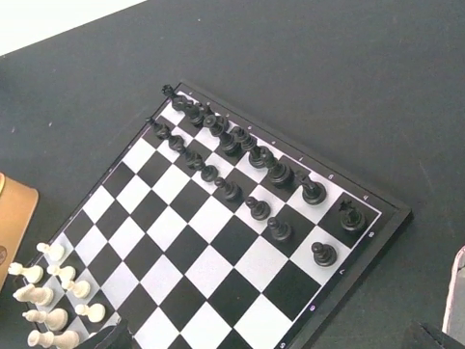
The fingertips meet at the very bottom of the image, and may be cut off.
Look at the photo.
Input: Quick one: fingertip distance to the white pawn near (34, 274)? Round it.
Output: About 36 centimetres.
Input: Would you need to slide right to line up with the board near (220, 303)?
Output: No.
Input: I'd like the distance from the camera to the board. Round it.
Output: Roughly 28 centimetres.
